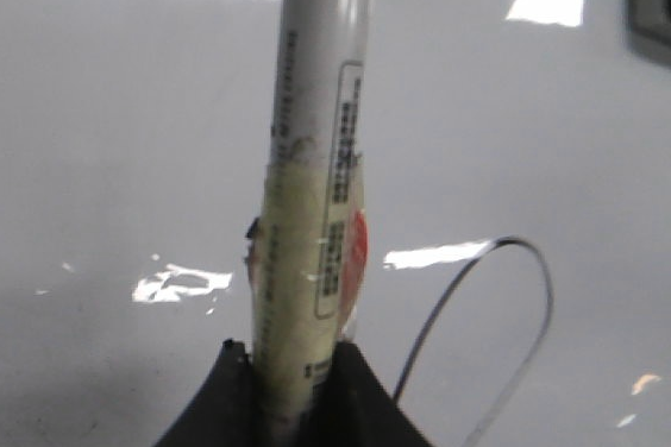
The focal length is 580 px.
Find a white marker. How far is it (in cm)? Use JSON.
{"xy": [302, 243], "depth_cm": 8.8}
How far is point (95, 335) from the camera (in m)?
0.188
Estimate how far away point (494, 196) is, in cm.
27.8
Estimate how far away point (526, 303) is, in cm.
28.3
